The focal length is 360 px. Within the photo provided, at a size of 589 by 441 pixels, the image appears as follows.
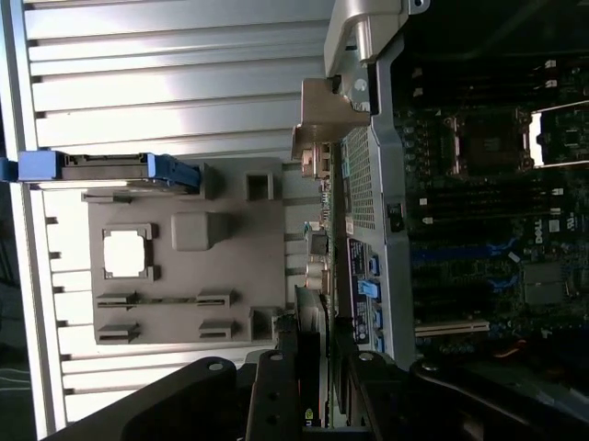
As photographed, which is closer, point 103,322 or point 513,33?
point 513,33

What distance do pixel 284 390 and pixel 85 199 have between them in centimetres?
35.6

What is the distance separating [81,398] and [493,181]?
53.4 cm

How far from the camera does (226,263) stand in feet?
1.344

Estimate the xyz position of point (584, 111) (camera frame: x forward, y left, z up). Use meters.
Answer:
(0.396, -0.322, 0.126)

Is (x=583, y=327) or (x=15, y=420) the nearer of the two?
(x=583, y=327)

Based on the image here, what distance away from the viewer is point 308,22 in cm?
40.4

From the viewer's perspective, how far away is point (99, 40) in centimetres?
40.6

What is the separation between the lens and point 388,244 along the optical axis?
247 millimetres

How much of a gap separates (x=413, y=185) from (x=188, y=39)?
0.300 metres

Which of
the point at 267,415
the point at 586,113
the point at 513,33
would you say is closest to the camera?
the point at 267,415

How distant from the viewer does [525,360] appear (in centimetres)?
35.6

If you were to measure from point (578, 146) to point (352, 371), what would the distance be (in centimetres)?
44.0

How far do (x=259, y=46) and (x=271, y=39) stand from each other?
1.6 cm

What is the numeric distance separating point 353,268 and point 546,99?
0.920 ft

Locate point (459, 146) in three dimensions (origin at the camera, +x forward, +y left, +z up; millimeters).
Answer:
(391, -180, 85)

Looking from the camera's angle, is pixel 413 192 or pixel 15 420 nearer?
pixel 413 192

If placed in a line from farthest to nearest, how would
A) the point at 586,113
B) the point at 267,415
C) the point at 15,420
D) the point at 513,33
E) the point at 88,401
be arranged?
the point at 15,420 > the point at 88,401 > the point at 586,113 > the point at 513,33 > the point at 267,415

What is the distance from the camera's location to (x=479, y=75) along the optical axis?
39.0cm

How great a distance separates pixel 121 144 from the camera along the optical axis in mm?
410

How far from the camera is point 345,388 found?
0.109 m

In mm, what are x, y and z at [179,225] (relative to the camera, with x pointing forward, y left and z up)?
(267, 84, 0)

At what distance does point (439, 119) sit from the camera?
0.392 metres
